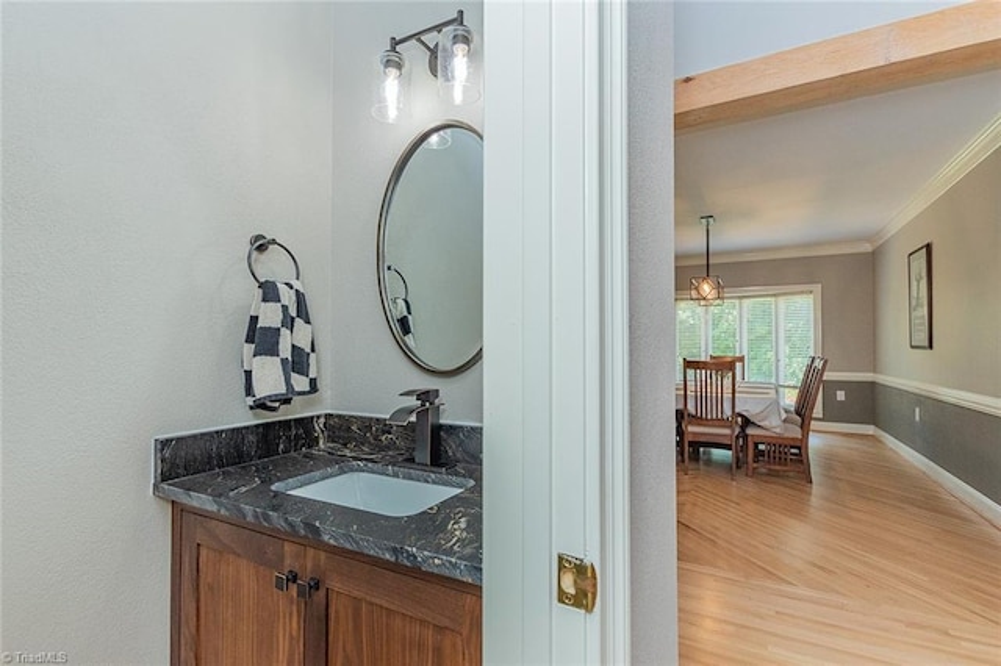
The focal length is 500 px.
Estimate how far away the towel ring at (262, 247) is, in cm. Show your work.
Edge pixels: (246, 262), (298, 262)
Actual size ~ 15.9 cm
Size in pixels = 298 - 246 = 52 px
Distance = focal length * actual size / size in pixels = 500 * 15.9 / 52 = 152.9 cm
